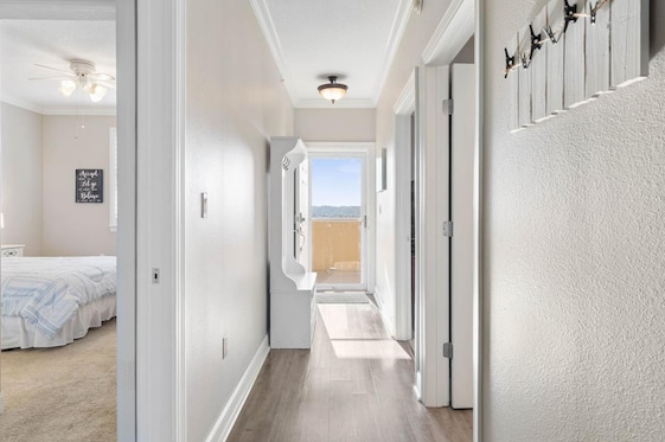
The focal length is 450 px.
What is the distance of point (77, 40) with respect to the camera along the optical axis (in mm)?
4317

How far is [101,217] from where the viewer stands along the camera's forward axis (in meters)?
6.78

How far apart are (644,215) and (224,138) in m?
2.03

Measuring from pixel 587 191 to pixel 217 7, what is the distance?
199 centimetres

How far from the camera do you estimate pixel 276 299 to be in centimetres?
390

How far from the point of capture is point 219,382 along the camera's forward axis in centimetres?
227

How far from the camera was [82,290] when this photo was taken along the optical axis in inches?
166

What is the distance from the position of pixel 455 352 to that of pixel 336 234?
424 centimetres

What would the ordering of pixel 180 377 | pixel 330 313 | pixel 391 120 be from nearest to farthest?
pixel 180 377
pixel 391 120
pixel 330 313

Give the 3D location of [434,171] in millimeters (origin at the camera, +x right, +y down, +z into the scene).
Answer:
(590, -288, 2610)

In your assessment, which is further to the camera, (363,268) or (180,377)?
(363,268)

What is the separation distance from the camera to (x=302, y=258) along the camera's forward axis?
5979 mm

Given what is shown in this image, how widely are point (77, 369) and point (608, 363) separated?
142 inches

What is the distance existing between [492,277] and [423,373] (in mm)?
1350

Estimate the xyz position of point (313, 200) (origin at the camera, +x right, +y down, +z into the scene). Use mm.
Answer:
(-284, -299, 6723)

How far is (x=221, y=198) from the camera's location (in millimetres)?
2366

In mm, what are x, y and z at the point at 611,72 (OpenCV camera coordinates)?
(513, -273, 831)

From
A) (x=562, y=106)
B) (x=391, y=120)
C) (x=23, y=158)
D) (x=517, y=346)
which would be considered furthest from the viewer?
(x=23, y=158)

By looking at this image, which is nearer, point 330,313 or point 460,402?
point 460,402

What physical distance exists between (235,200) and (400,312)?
2096 millimetres

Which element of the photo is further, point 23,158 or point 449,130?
point 23,158

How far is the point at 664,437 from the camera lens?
750 mm

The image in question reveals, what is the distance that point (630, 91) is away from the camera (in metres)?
0.83
